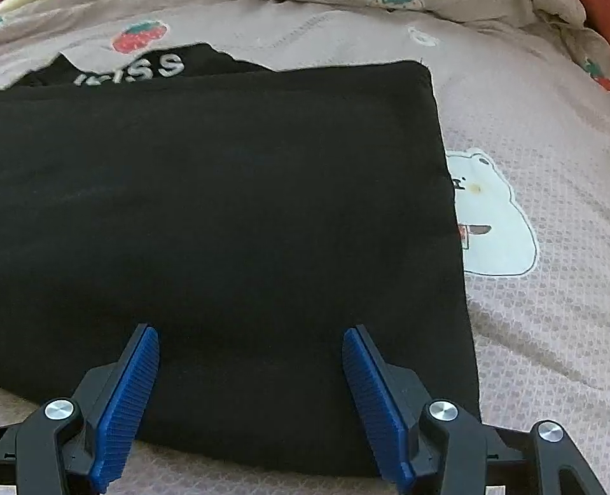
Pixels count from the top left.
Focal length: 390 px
Is the surface at 224,108 more remote from the camera than the surface at 107,193?
Answer:
yes
Is the surface at 28,130 more remote from the camera than the surface at 82,242?
Answer:
yes
how far apart the surface at 224,108 and the surface at 44,242
Answer:
11.3 cm
the depth at the surface at 44,242?
Answer:
13.4 cm
Say the depth of the surface at 444,334.
Answer:
12.7 cm
Checking: how far is the surface at 197,245 from my camera right now?
Answer:
13.7 cm
How far is the surface at 107,193 located from the surface at 28,130?
Answer:
10.0 cm
how far is the surface at 197,245 from the surface at 444,334 in real life
Answer:
9.3 cm
